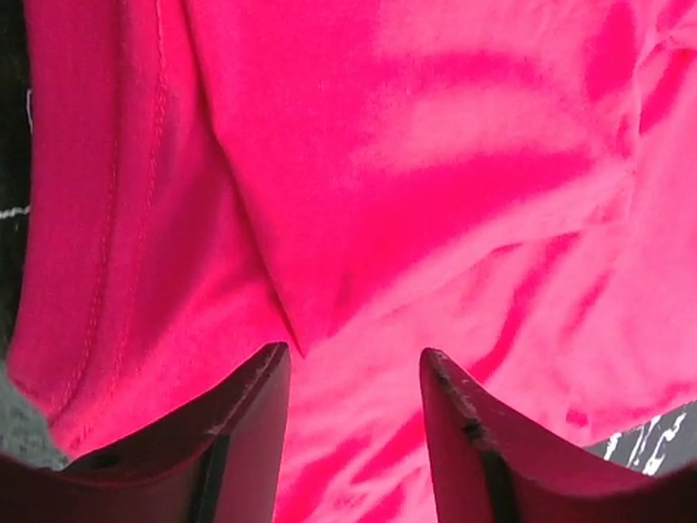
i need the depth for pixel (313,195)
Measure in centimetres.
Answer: 16.7 centimetres.
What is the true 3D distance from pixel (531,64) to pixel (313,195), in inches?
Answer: 3.5 inches.
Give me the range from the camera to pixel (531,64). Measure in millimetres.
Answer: 193 millimetres.
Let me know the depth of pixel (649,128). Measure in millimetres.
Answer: 250 millimetres.
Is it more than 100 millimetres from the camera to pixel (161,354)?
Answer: Yes.
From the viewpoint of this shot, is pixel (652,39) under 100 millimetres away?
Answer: No.
